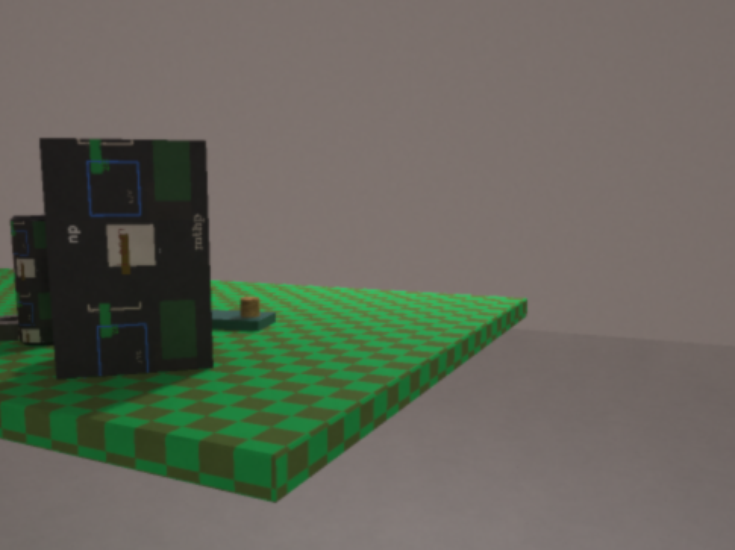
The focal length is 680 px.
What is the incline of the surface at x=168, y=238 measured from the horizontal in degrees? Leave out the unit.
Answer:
90
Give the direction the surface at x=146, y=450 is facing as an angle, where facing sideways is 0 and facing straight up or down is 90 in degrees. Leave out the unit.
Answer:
0
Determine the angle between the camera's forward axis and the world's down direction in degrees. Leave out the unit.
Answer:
84
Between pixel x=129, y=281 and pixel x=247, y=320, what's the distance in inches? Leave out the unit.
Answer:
8.8
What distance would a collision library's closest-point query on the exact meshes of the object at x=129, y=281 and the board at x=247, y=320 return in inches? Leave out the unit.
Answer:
5.4
